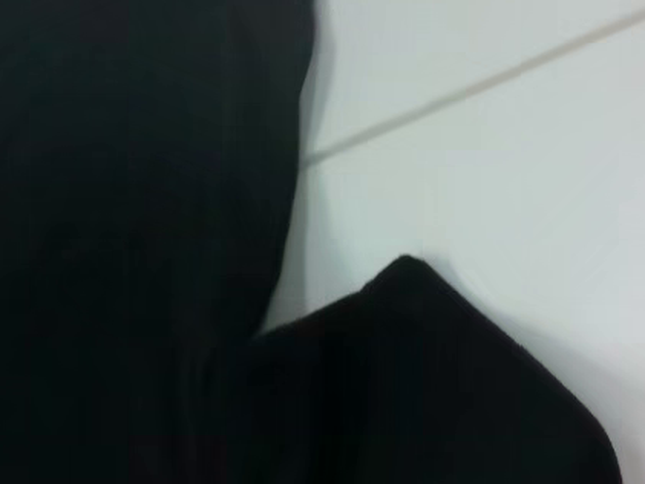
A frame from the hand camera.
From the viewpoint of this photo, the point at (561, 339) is two hundred fifty-six millimetres away.
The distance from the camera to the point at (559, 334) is two hundred fifty-seven millimetres.
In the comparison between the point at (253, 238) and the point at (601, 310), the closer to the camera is the point at (601, 310).
